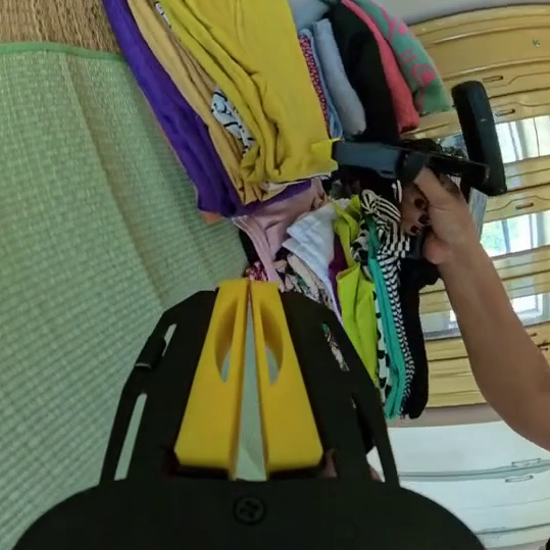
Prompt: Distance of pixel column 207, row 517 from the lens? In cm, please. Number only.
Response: 4.2

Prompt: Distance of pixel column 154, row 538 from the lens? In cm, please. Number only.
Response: 3.7

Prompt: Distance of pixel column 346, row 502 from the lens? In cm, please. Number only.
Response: 4.6

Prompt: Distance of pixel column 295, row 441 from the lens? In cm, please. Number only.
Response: 6.4

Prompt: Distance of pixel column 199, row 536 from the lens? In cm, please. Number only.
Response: 3.9

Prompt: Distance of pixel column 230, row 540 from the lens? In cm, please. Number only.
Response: 3.9

